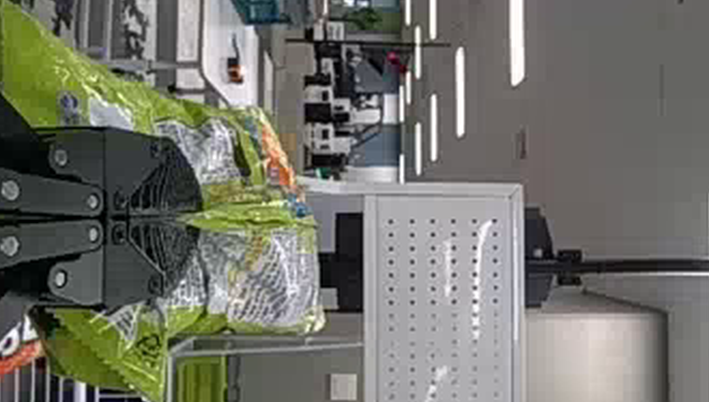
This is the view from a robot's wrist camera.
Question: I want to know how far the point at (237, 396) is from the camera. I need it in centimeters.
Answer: 200.2 centimeters

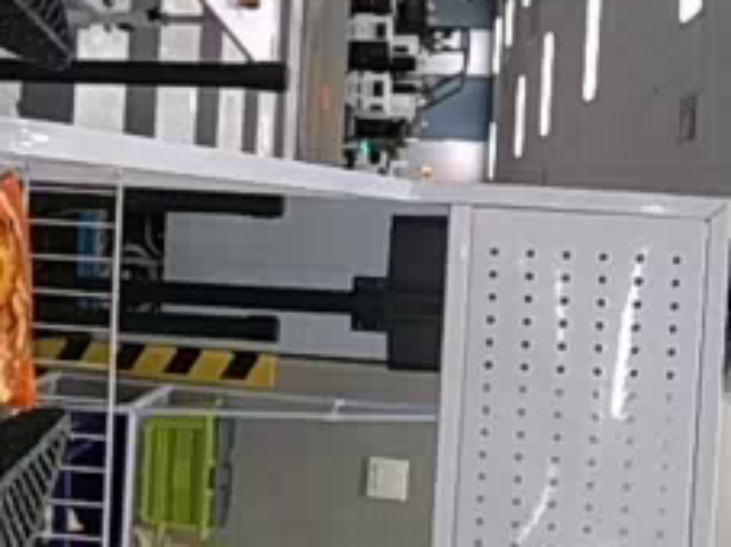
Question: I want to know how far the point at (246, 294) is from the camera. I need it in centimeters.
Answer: 143.7 centimeters

